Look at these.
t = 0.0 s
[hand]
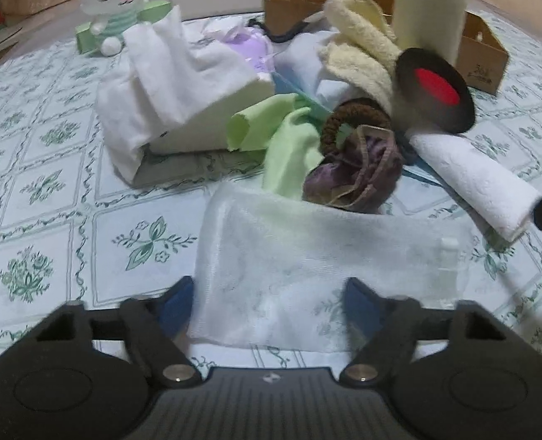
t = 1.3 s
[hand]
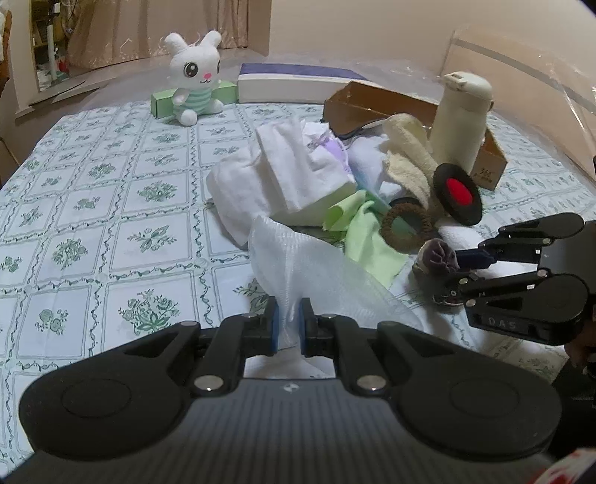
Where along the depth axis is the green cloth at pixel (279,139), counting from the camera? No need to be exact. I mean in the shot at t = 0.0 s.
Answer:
Approx. 21 cm
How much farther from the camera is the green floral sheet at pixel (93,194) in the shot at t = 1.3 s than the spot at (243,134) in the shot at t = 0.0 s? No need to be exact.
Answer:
11 cm
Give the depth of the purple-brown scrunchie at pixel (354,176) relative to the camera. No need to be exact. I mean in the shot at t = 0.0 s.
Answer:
Approx. 16 cm
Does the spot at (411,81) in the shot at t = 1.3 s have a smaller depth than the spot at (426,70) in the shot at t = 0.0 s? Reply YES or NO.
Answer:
NO
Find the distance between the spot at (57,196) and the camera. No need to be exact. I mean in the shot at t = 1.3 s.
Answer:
Approx. 29 cm
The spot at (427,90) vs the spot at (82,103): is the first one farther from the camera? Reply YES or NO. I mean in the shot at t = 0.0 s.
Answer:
NO
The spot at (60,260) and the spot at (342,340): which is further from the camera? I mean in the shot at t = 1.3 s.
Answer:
The spot at (60,260)
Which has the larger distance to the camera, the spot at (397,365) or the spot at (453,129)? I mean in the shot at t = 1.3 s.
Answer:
The spot at (453,129)
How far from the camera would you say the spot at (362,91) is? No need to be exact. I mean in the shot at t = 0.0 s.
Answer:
Approx. 22 cm
